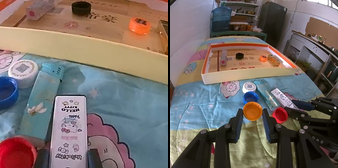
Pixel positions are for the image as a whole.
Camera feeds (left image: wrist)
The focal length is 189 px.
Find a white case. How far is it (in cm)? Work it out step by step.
Location: (69, 144)
Edge pixels: (49, 145), (87, 145)
Apparent size = 87 - 49 = 38 px
Real size ~ 2.5 cm
Distance from the camera = focal length * real size / apparent size = 189 * 2.5 / 38 = 12.4 cm
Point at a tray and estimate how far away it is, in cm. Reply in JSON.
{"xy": [91, 49], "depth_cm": 17.4}
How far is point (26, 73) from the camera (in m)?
0.168
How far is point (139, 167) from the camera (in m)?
0.122
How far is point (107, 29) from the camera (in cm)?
23.4
